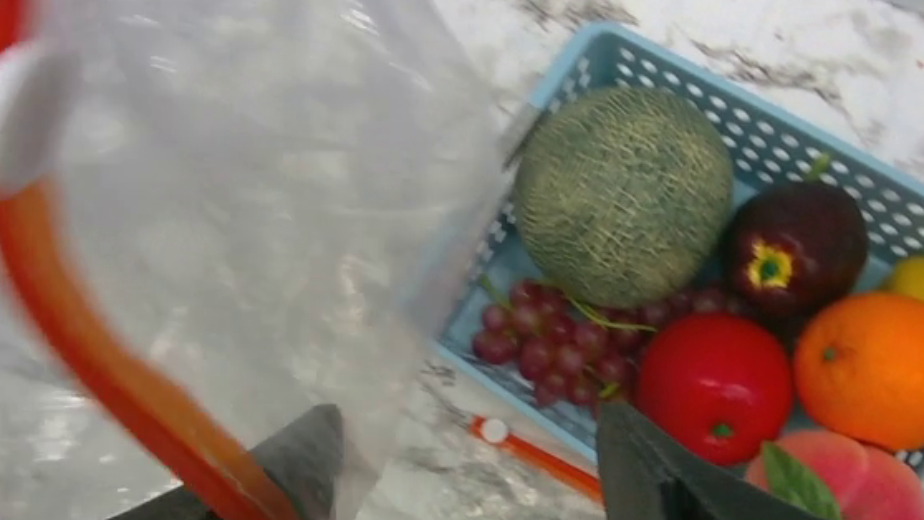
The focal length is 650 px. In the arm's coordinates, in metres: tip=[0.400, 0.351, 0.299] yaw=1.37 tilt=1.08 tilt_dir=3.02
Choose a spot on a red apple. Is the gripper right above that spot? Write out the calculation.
Red apple: at (714, 386)
Where the gripper would land: (548, 444)
Error right in the picture ≈ 0.088 m
Error up in the picture ≈ 0.024 m
Picture right, in the arm's axes = (cos(yaw), sin(yaw)) = (cos(1.37), sin(1.37)) = (0.199, 0.980)
Picture up, in the arm's axes = (-sin(yaw), cos(yaw)) = (-0.980, 0.199)
Move = error right × picture right + error up × picture up = 0.088 × (0.199, 0.980) + 0.024 × (-0.980, 0.199) = (-0.006, 0.091) m
Target = tip + move = (0.400, 0.351) + (-0.006, 0.091) = (0.394, 0.442) m
Distance to move = √((-0.006)² + 0.091²) = 0.091 m
Lined up (within 0.02 m)? 0.091 ≥ 0.02, so no
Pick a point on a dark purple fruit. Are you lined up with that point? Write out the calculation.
Dark purple fruit: at (794, 247)
Where the gripper would land: (548, 444)
Error right in the picture ≈ 0.126 m
Error up in the picture ≈ 0.087 m
Picture right, in the arm's axes = (cos(yaw), sin(yaw)) = (cos(1.37), sin(1.37)) = (0.199, 0.980)
Picture up, in the arm's axes = (-sin(yaw), cos(yaw)) = (-0.980, 0.199)
Move = error right × picture right + error up × picture up = 0.126 × (0.199, 0.980) + 0.087 × (-0.980, 0.199) = (-0.060, 0.141) m
Target = tip + move = (0.400, 0.351) + (-0.060, 0.141) = (0.340, 0.492) m
Distance to move = √((-0.060)² + 0.141²) = 0.153 m
Lined up (within 0.02 m)? 0.153 ≥ 0.02, so no
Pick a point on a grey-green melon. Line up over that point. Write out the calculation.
Grey-green melon: at (625, 192)
Where the gripper would land: (548, 444)
Error right in the picture ≈ 0.047 m
Error up in the picture ≈ 0.114 m
Picture right, in the arm's axes = (cos(yaw), sin(yaw)) = (cos(1.37), sin(1.37)) = (0.199, 0.980)
Picture up, in the arm's axes = (-sin(yaw), cos(yaw)) = (-0.980, 0.199)
Move = error right × picture right + error up × picture up = 0.047 × (0.199, 0.980) + 0.114 × (-0.980, 0.199) = (-0.102, 0.069) m
Target = tip + move = (0.400, 0.351) + (-0.102, 0.069) = (0.298, 0.420) m
Distance to move = √((-0.102)² + 0.069²) = 0.123 m
Lined up before the move (within 0.02 m)? 0.123 ≥ 0.02, so no
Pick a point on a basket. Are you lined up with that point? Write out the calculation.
Basket: at (628, 52)
Where the gripper would land: (548, 444)
Error right in the picture ≈ 0.057 m
Error up in the picture ≈ 0.218 m
Picture right, in the arm's axes = (cos(yaw), sin(yaw)) = (cos(1.37), sin(1.37)) = (0.199, 0.980)
Picture up, in the arm's axes = (-sin(yaw), cos(yaw)) = (-0.980, 0.199)
Move = error right × picture right + error up × picture up = 0.057 × (0.199, 0.980) + 0.218 × (-0.980, 0.199) = (-0.202, 0.099) m
Target = tip + move = (0.400, 0.351) + (-0.202, 0.099) = (0.198, 0.450) m
Distance to move = √((-0.202)² + 0.099²) = 0.225 m
Lined up (within 0.02 m)? 0.225 ≥ 0.02, so no
